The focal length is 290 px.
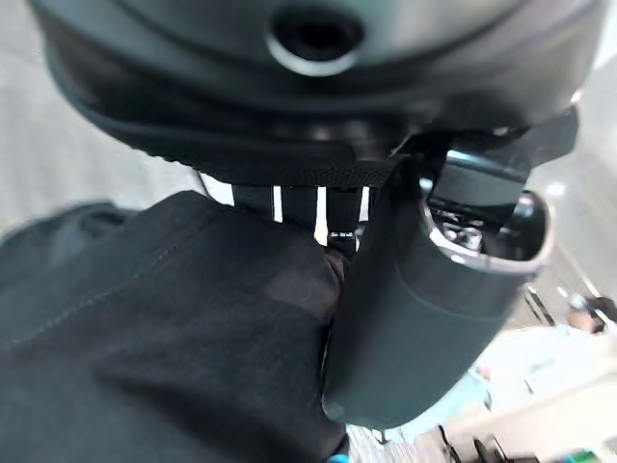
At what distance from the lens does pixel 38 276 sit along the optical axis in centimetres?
9.7

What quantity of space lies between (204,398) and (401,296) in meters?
0.06

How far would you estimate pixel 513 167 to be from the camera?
0.06 m

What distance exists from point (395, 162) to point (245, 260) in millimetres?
63

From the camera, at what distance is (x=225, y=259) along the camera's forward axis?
10.5 centimetres

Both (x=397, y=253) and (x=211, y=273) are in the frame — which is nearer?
(x=397, y=253)

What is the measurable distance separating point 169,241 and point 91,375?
0.04m

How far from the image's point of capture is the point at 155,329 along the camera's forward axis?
0.09m

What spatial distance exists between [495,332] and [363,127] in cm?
5.4

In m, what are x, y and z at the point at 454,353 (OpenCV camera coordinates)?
(0.033, 0.027, 0.072)

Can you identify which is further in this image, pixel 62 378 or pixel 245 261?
pixel 245 261

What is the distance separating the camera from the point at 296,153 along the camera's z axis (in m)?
0.06

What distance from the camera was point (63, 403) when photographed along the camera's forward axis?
0.233ft

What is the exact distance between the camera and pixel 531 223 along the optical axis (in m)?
0.06

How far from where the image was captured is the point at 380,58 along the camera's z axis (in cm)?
4.2

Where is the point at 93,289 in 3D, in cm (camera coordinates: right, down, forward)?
(-7.1, 1.5, 9.1)
